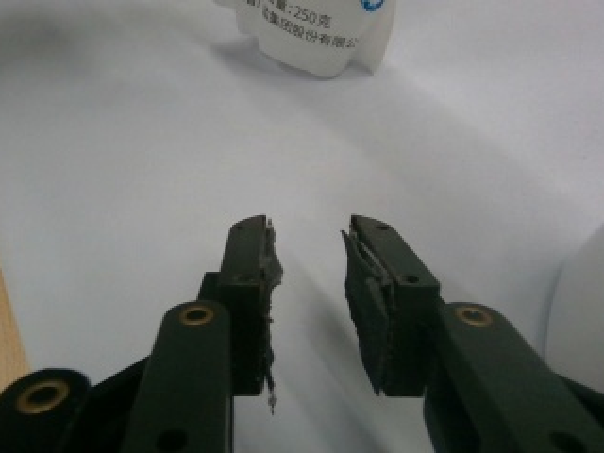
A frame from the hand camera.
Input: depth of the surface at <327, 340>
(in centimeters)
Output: Around 12.6 cm
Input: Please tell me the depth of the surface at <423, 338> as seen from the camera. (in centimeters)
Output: Around 7.5 cm
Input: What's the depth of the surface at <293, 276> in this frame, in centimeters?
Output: Around 13.8 cm
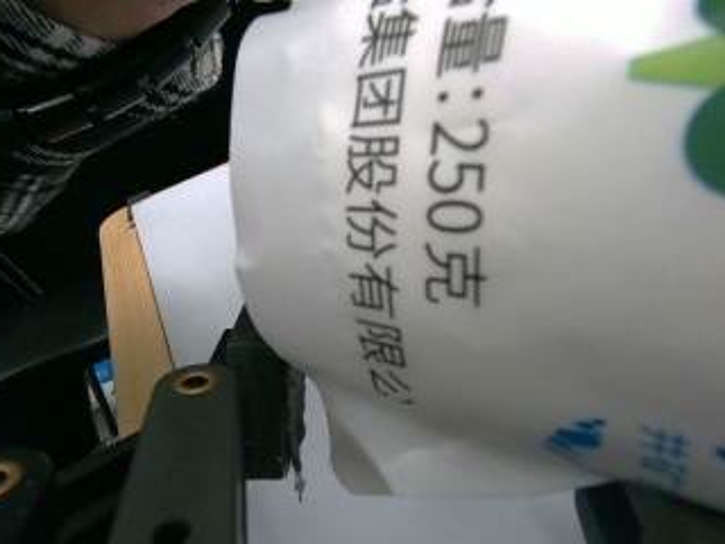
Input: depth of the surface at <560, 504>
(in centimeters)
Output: Around 15.9 cm
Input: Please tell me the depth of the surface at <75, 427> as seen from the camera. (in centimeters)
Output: Around 38.1 cm
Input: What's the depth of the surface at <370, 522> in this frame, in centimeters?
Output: Around 16.3 cm
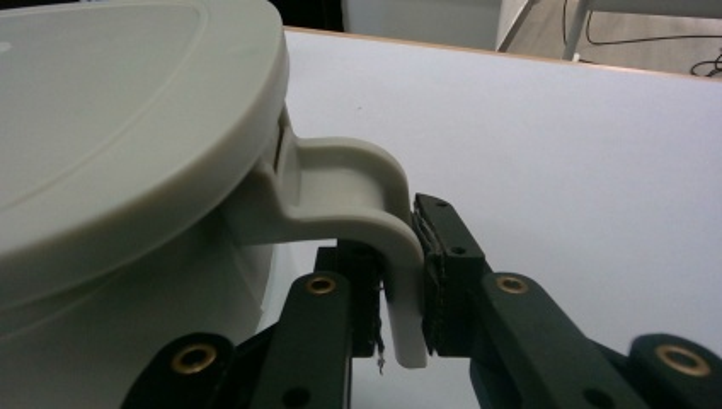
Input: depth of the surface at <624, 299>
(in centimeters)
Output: Around 17.3 cm
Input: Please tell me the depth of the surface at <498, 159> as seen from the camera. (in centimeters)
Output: Around 25.2 cm
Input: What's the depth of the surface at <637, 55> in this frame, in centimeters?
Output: Around 150.4 cm
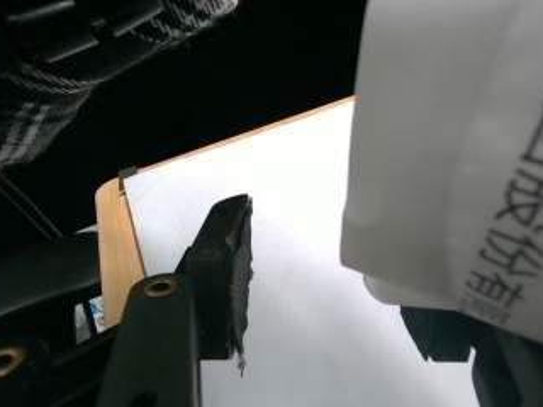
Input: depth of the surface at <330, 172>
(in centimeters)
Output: Around 31.9 cm
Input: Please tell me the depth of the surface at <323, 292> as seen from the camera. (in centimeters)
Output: Around 22.4 cm
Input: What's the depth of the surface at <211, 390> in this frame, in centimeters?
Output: Around 19.0 cm
